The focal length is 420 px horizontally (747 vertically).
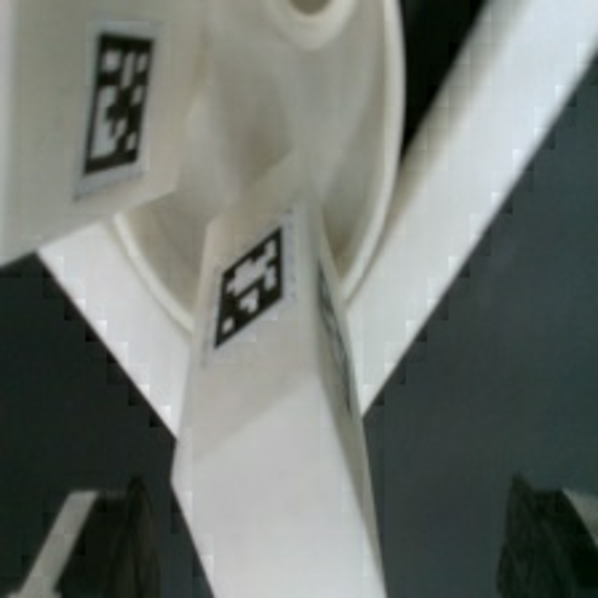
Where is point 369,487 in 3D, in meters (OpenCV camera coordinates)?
(0.016, 0.027, 0.104)

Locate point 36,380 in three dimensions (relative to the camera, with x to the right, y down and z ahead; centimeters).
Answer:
(-12.0, 2.2, 19.1)

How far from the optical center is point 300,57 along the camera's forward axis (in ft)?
0.484

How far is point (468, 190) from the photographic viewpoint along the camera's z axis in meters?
0.135

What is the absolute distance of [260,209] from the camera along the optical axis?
0.128m

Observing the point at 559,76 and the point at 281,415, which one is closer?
the point at 281,415

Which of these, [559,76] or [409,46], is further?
[409,46]

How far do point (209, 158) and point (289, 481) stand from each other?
0.090m

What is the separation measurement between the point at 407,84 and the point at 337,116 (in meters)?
0.028

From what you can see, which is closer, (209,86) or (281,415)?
(281,415)

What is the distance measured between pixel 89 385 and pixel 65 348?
0.54 inches

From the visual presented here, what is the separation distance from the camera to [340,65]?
147 mm

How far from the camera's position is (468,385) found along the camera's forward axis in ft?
0.599

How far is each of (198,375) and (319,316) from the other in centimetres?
3.1

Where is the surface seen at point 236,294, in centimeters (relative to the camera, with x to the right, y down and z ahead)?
(-1.8, 0.0, 11.2)

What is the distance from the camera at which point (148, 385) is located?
0.507ft

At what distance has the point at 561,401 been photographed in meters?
0.182

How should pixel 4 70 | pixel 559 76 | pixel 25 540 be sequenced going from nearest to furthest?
pixel 4 70 → pixel 559 76 → pixel 25 540

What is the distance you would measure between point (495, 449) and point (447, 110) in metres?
0.096

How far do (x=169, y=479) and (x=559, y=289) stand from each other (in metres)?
0.176

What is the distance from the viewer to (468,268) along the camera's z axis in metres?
0.172

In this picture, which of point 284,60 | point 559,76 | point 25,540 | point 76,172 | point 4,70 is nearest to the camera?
point 4,70

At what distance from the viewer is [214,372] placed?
0.100 m
